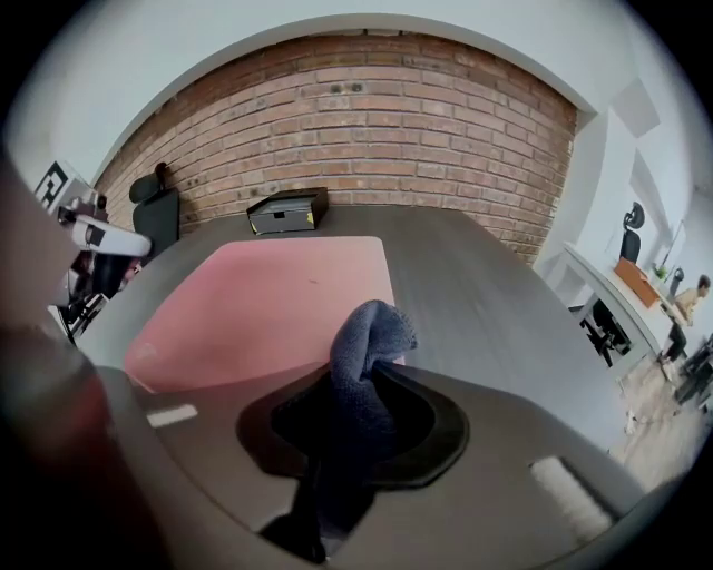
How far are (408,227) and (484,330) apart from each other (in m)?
0.34

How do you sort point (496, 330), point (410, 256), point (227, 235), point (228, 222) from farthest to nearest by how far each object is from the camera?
point (228, 222)
point (227, 235)
point (410, 256)
point (496, 330)

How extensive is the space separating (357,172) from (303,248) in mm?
412

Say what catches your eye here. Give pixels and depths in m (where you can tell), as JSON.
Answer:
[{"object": "cloth", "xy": [367, 341], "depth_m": 0.096}, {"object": "brick wall", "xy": [367, 100]}, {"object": "box", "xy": [289, 209], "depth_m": 0.421}]

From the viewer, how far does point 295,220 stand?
435 mm

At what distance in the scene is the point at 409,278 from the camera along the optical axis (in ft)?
0.91

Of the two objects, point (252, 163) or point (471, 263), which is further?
point (252, 163)

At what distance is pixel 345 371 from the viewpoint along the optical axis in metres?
0.08

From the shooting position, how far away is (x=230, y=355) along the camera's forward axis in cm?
16.8

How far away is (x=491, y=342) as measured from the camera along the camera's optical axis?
6.82 inches

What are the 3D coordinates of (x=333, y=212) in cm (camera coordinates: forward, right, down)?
(57.8, -8.3, -24.2)

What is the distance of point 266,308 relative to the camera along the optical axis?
0.749 ft

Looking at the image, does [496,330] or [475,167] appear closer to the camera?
[496,330]

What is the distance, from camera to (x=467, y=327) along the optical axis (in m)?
0.19

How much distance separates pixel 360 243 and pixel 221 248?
0.39 m

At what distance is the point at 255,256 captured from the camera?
347 mm

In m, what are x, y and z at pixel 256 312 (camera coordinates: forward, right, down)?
(0.222, -0.146, 0.048)

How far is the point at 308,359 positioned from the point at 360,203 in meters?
0.62
